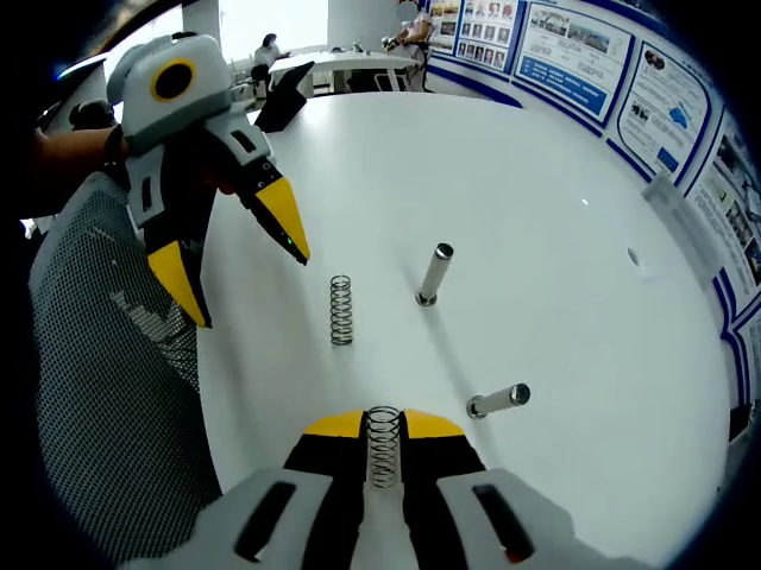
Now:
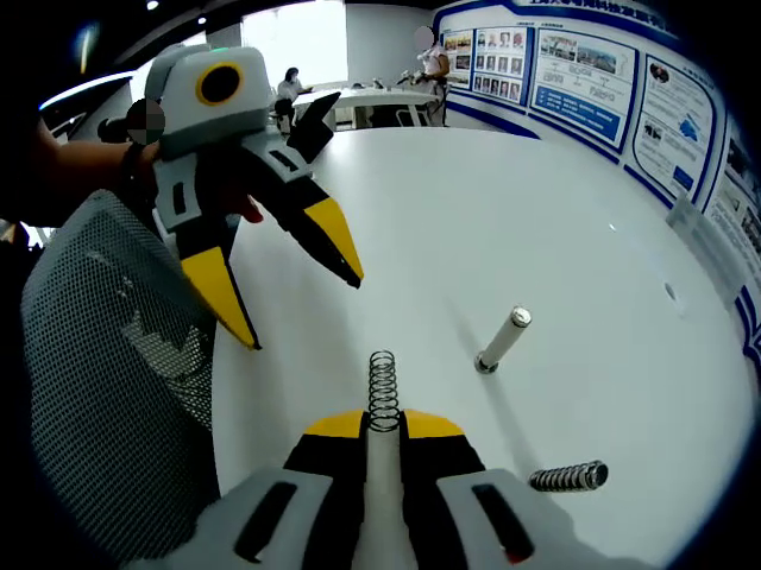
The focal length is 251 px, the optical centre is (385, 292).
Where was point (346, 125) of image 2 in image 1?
[324, 88]
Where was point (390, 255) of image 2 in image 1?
[348, 209]
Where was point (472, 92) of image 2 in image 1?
[455, 57]
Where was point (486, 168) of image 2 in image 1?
[451, 131]
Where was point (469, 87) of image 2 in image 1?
[452, 52]
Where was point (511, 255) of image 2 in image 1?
[461, 209]
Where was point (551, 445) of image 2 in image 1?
[488, 375]
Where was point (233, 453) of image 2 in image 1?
[215, 382]
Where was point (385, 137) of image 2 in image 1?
[360, 103]
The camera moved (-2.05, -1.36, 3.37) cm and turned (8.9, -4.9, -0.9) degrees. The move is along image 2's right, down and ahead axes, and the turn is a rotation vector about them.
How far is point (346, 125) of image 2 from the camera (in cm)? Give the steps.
Same point in image 1: (324, 88)
Lens distortion: too large to triangulate
Estimated depth ≈ 359.2 cm
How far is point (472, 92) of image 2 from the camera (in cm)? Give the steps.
Same point in image 1: (455, 57)
Lens distortion: too large to triangulate
Estimated depth ≈ 257.2 cm
